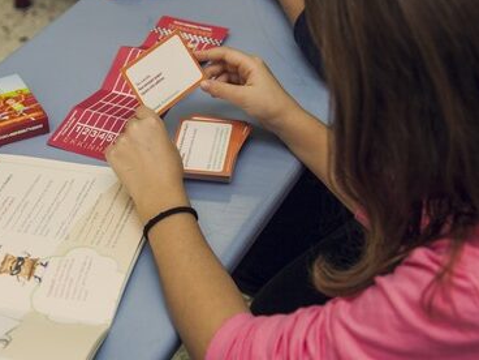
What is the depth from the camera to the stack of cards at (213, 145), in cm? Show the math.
Edges: (175, 133), (250, 133)
Physical span across the line of sight: about 9.6 cm
Apparent span = 250 - 175 = 75 px
Focal length: about 760 px
Depth = focal length * physical span / apparent span = 760 * 9.6 / 75 = 97.3 cm
